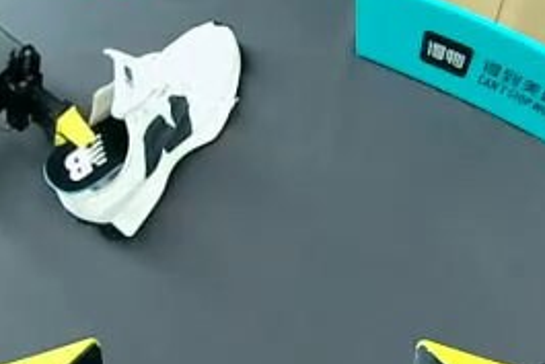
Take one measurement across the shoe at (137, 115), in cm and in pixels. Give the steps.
True span ≈ 13.4 cm
Opposite edges: (96, 93), (198, 147)
Span in pixels = √((198 - 96)² + (147 - 93)²) = 115 px
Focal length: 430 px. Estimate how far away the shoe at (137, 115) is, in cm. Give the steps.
Distance = focal length × true span / span in pixels = 430 × 13.4 / 115 = 50.1 cm
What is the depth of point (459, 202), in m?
0.43
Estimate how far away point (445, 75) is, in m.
0.45
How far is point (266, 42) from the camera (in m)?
0.55
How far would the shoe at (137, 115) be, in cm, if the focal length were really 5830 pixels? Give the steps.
Distance = focal length × true span / span in pixels = 5830 × 13.4 / 115 = 679.3 cm
